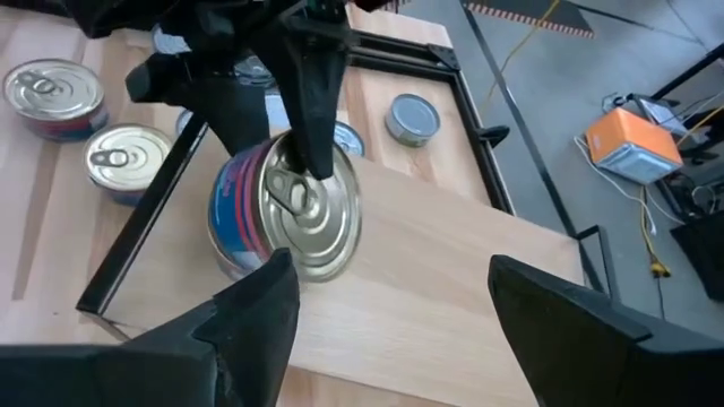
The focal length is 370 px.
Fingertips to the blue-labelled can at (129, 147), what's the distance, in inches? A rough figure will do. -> roughly 15 in
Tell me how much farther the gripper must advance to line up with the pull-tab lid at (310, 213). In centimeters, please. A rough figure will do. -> roughly 9 cm
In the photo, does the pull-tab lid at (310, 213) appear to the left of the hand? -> yes
